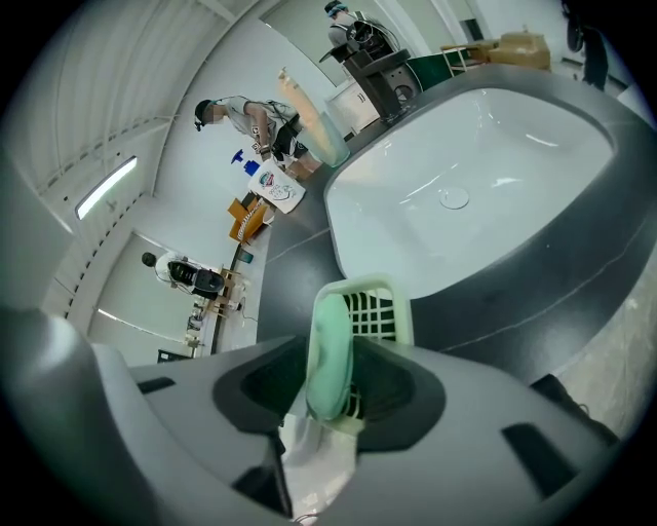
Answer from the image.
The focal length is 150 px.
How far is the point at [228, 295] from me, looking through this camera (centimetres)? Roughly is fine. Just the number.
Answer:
246
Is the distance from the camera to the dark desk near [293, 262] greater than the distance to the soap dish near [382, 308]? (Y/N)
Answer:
Y.
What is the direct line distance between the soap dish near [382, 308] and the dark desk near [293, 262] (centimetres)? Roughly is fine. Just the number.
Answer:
17
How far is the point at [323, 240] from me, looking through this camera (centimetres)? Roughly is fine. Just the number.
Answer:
22
